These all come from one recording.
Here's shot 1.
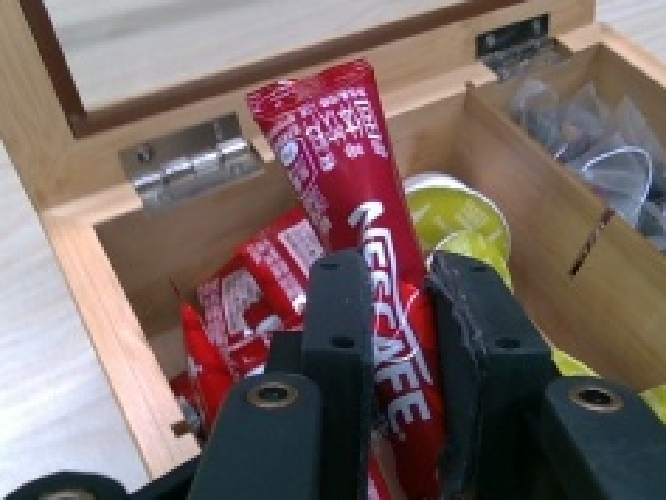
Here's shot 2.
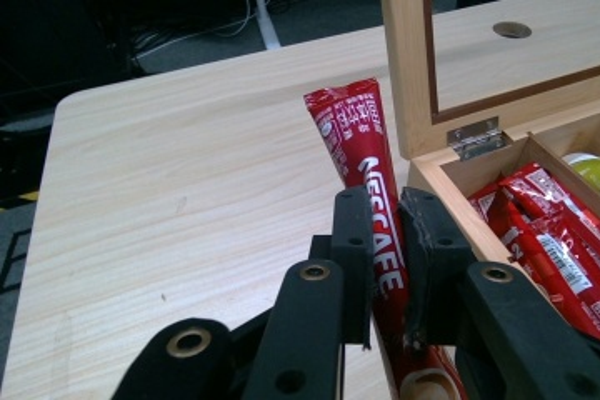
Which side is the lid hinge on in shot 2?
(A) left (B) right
(B) right
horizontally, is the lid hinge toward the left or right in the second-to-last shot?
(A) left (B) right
(A) left
